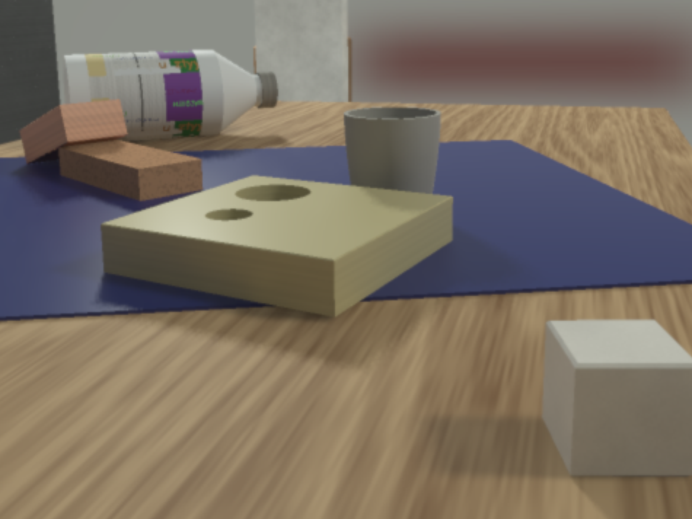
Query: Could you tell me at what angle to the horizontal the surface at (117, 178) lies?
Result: approximately 90°
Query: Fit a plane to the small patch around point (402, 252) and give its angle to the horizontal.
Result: approximately 90°
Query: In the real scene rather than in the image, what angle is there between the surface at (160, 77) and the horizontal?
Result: approximately 61°
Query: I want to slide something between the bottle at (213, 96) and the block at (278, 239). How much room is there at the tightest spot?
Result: approximately 24.7 centimeters
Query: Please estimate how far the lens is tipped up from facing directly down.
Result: approximately 73°
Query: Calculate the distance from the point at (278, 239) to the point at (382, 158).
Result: approximately 10.5 centimeters
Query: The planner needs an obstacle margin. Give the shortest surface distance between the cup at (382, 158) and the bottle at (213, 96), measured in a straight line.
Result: approximately 25.1 centimeters
